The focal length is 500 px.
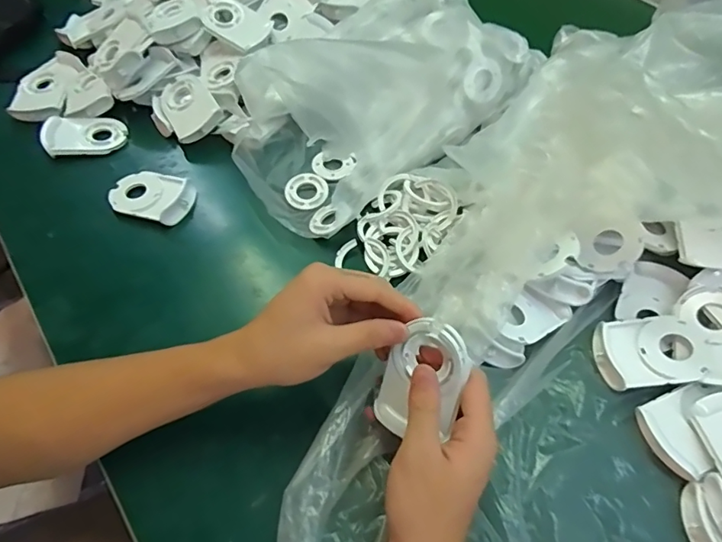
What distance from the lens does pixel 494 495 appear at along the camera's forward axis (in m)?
0.349

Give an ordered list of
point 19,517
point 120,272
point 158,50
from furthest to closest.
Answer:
point 19,517, point 158,50, point 120,272

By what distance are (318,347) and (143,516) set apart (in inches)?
6.73

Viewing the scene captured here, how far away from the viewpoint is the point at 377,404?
1.173 ft

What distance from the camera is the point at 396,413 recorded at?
35.5cm

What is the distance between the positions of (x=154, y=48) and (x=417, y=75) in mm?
326

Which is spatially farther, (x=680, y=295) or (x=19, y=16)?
(x=19, y=16)

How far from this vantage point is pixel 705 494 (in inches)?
13.48

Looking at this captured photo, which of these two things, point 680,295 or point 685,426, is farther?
point 680,295

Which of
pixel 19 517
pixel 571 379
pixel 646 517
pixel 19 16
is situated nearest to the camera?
pixel 646 517

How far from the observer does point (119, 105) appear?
1.926 feet

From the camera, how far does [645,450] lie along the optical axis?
1.223 ft

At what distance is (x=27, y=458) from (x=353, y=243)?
300mm

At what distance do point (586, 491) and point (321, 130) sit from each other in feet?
1.176

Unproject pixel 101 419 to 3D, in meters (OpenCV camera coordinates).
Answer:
(-0.169, 0.097, 0.324)

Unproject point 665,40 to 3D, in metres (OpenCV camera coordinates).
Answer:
(0.282, -0.214, 0.461)

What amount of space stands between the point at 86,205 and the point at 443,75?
15.29 inches

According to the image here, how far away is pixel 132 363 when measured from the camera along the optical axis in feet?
1.113

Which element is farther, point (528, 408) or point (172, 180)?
point (172, 180)

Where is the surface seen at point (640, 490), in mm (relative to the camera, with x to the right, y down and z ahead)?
(201, 158, 358)

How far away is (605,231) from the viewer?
1.443 feet

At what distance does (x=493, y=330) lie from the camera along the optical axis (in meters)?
0.381

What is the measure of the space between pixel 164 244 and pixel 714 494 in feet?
1.601
